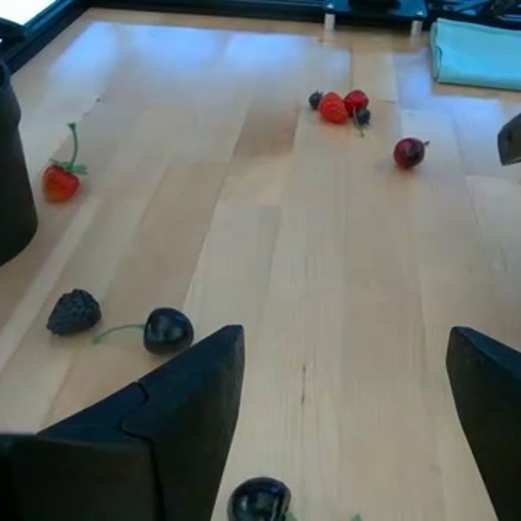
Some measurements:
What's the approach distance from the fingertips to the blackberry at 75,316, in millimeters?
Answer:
Around 124mm to go.
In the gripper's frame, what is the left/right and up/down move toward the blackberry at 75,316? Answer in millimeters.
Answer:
It's 132mm to the left and 53mm down.
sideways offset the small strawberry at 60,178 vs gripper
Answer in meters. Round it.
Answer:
My estimate is 0.18m to the left.
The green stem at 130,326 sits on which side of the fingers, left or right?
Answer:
Left, I think.
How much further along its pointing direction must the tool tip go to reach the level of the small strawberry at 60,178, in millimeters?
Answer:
226mm along the approach axis.
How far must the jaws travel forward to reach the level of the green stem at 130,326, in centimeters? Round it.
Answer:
Roughly 13cm.
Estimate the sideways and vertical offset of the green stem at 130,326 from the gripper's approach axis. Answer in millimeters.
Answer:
Move 107mm to the left and 64mm down.
